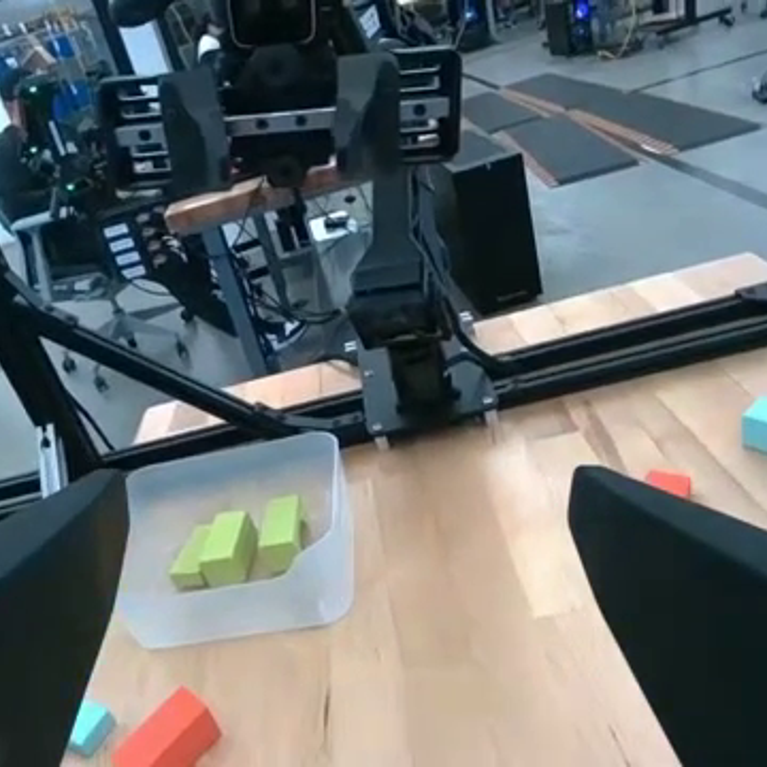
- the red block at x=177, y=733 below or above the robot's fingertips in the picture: below
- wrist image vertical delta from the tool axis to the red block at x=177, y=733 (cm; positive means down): 30
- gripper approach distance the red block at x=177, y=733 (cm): 22
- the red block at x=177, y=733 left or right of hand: left
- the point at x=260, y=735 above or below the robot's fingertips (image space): below
